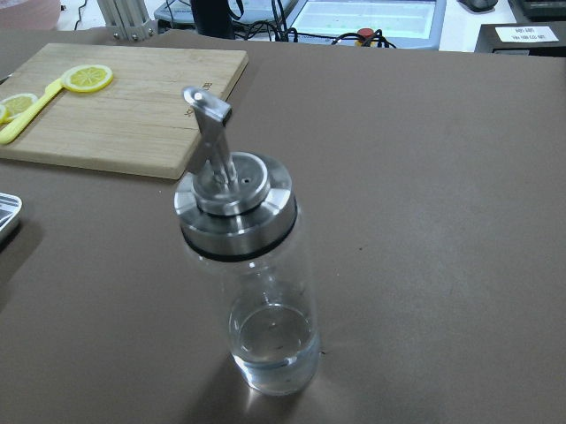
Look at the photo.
depth of the point at (345, 301) relative to the point at (459, 380), how much more
A: 90 mm B: 46 mm
=> B
From the camera's point of view, which is nearer: the point at (33, 243) or the point at (408, 332)?
A: the point at (33, 243) B: the point at (408, 332)
=> B
How far away does the point at (158, 72) sit from the point where this was shot?
A: 539 mm B: 954 mm
=> A
what is distance between the point at (33, 243) and the point at (459, 380)
A: 1494 mm B: 376 mm C: 750 mm
=> B
